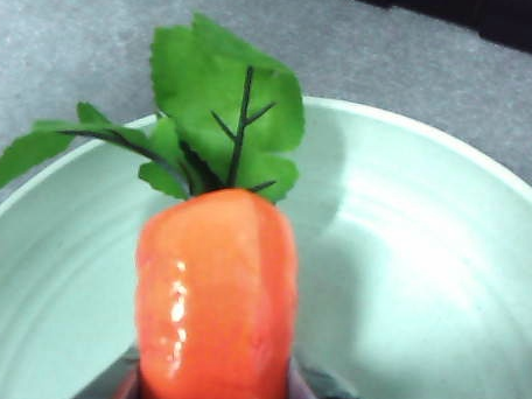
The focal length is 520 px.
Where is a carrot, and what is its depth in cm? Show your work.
Location: (217, 254)
Edge pixels: (140, 363), (287, 363)
Size in pixels = 287 - 140 = 147 px
True size ≈ 3.2 cm
Distance from the camera = focal length × true size / size in pixels = 520 × 3.2 / 147 = 11.3 cm
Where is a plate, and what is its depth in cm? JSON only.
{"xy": [440, 266], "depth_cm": 15.2}
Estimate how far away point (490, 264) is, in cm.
14.5
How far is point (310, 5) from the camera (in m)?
0.216
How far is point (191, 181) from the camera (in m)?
0.137
